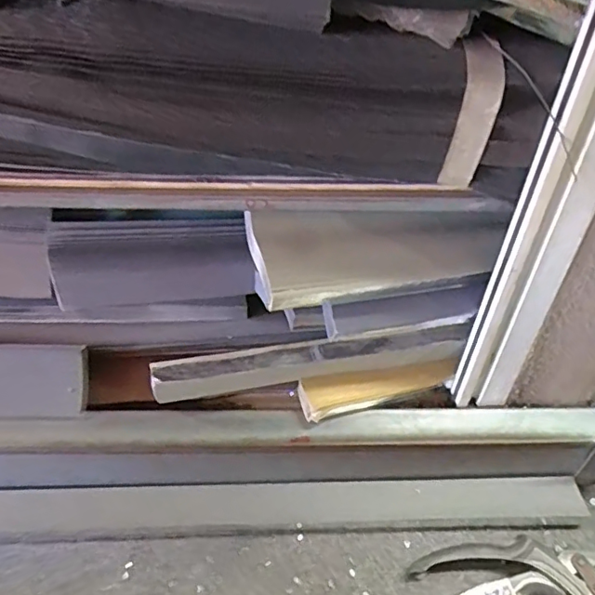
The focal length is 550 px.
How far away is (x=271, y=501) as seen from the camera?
494mm

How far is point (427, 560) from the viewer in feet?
1.517

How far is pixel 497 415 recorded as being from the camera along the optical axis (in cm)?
50.6

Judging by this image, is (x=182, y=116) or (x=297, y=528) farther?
(x=297, y=528)

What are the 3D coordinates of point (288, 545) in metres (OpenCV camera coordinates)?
(-0.008, 0.216, 0.476)

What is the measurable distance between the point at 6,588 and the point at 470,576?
1.259ft

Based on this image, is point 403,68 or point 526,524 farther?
point 526,524

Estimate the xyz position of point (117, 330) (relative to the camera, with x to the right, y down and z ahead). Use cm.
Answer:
(-16.2, 3.0, 49.3)

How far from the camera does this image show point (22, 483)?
486mm

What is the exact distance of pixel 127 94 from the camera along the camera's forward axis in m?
0.337

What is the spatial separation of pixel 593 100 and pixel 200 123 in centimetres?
24.1

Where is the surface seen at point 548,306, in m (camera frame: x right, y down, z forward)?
(0.202, 0.007, 0.440)

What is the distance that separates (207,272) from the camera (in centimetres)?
48.1

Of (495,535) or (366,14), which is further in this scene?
(495,535)

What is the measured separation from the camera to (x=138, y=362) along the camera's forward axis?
494 millimetres

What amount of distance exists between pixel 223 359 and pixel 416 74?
26.1cm

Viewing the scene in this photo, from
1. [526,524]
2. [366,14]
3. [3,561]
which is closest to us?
[366,14]

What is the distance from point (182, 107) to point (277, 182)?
0.091 metres

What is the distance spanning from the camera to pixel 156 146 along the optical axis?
0.355 meters

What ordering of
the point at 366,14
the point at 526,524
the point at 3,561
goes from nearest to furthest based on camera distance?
the point at 366,14
the point at 3,561
the point at 526,524

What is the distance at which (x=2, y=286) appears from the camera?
48.8cm

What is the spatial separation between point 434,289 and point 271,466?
0.212 meters

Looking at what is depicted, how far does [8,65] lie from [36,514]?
36.3cm
